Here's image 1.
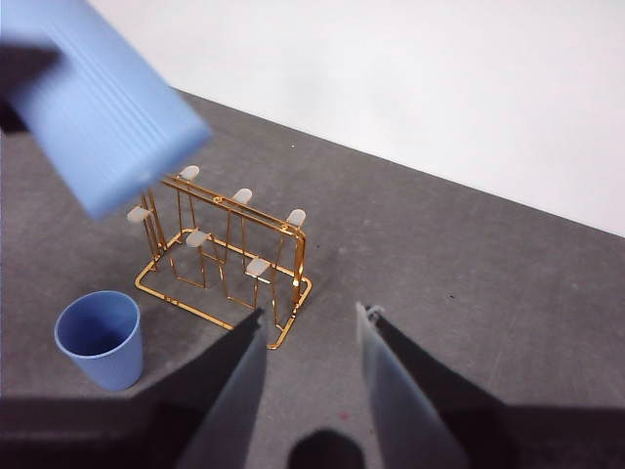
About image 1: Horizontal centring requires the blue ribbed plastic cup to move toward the right.
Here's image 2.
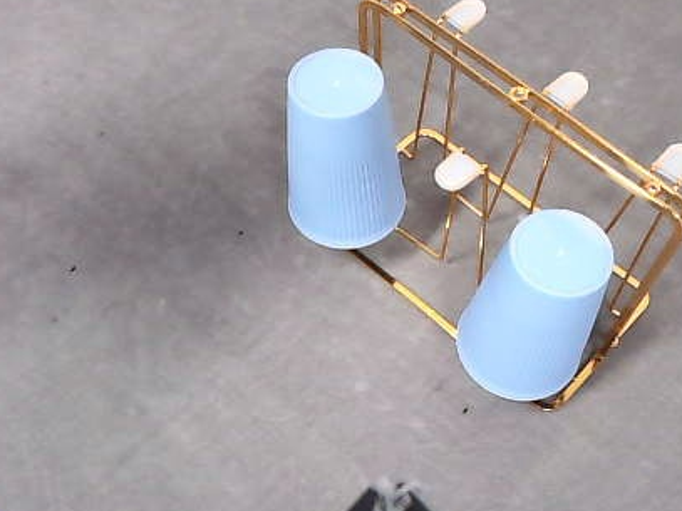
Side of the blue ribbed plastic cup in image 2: right.
